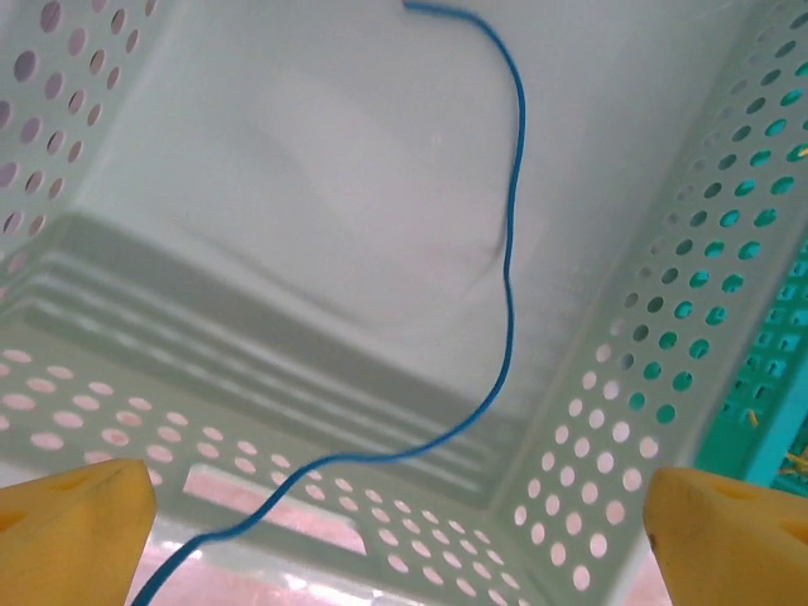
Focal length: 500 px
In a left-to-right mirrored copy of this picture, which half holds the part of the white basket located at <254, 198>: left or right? Right
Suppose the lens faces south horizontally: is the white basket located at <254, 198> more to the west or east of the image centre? East
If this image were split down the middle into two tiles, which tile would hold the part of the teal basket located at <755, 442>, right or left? Right
